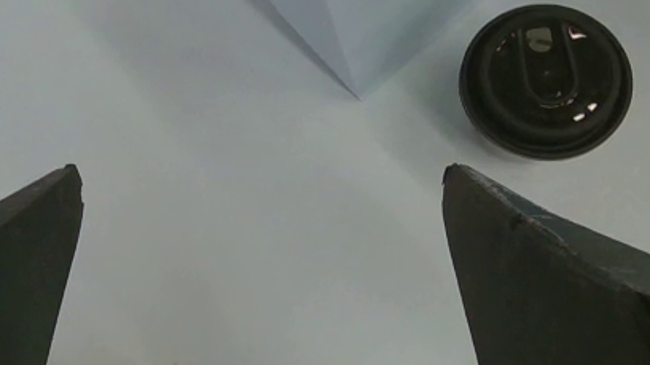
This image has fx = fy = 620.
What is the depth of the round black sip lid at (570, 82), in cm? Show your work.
True size ≈ 8.9 cm
Opposite edges: (461, 82), (631, 82)
Apparent size = 631 - 461 = 170 px
Depth = focal length × true size / apparent size = 620 × 8.9 / 170 = 32.5 cm
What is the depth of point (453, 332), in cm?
40.8
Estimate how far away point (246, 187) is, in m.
0.464
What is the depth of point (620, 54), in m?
0.339
